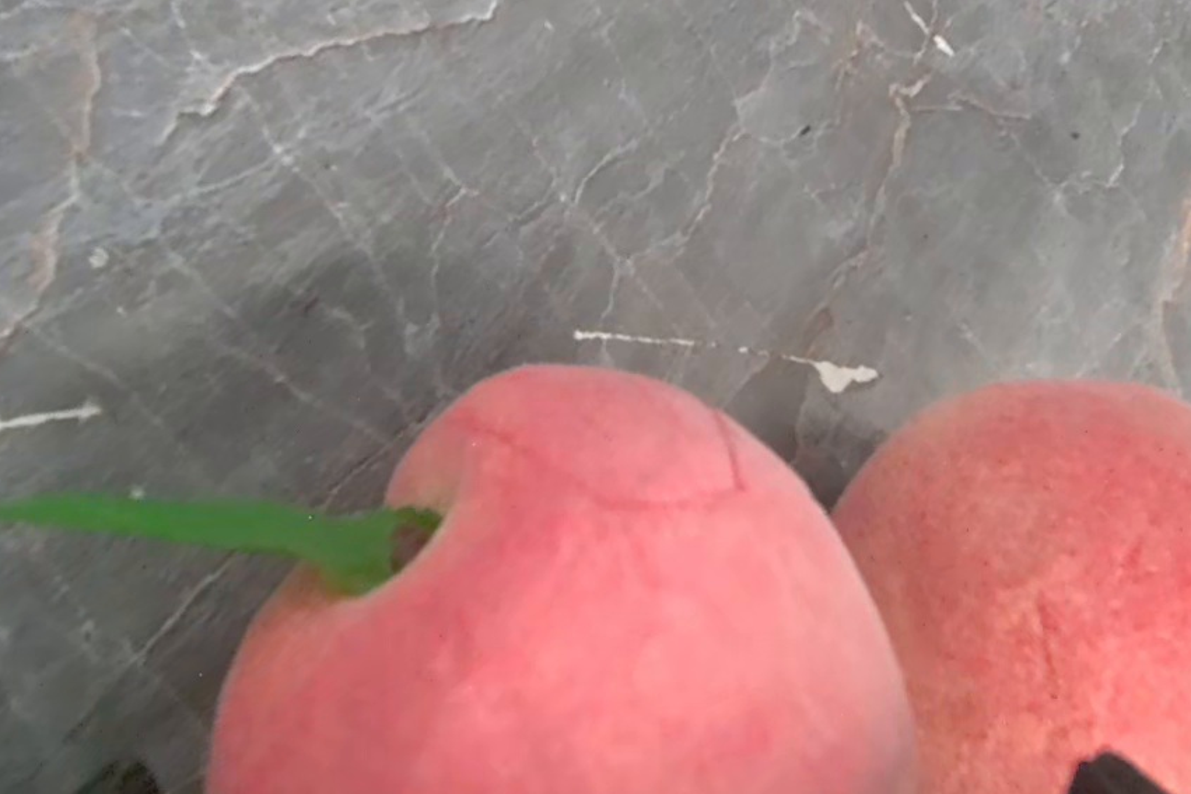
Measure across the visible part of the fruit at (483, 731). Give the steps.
Actual span ≈ 6.6 cm
Endpoints: (214, 731), (911, 731)
Span in the image = 911 − 214 = 697 px
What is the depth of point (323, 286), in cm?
13.8
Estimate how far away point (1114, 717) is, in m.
0.115
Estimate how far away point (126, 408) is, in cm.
12.2
